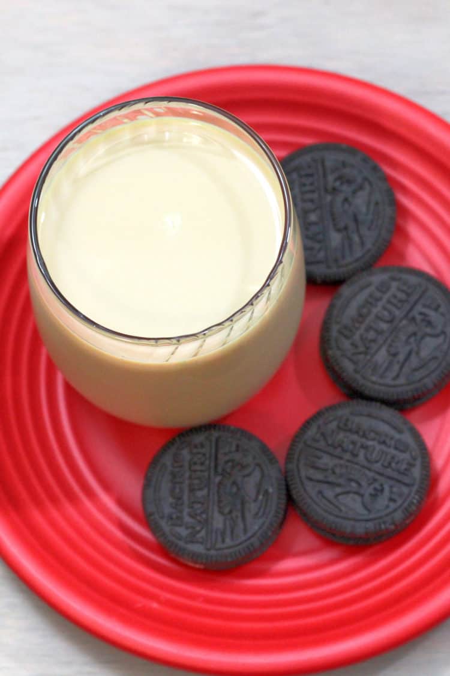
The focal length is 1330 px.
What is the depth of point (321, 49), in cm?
47.8
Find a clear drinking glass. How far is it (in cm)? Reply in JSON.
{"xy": [170, 360], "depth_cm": 36.3}
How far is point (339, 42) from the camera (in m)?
0.48
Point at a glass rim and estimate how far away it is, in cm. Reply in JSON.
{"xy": [128, 335], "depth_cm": 35.0}
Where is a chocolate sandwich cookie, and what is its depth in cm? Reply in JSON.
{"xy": [215, 496], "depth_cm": 40.2}
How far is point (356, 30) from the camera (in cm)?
47.9
